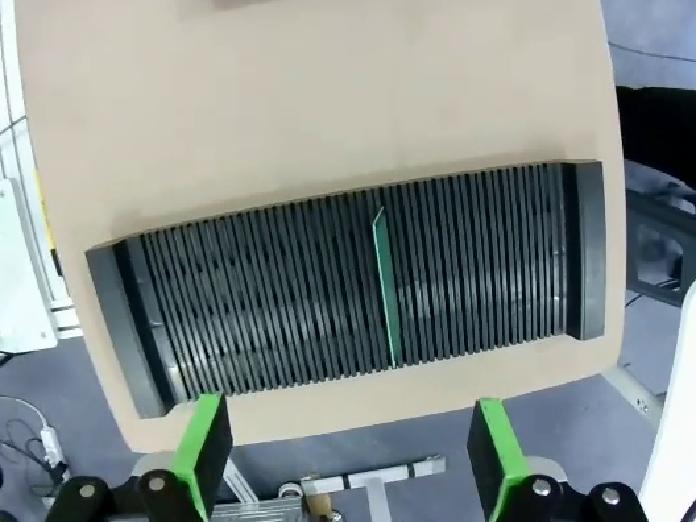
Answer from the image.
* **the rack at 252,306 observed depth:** 17.1 inches
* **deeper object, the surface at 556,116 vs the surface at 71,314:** the surface at 71,314
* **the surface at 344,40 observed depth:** 15.7 inches
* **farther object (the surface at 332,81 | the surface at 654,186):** the surface at 654,186
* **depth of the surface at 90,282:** 17.2 inches
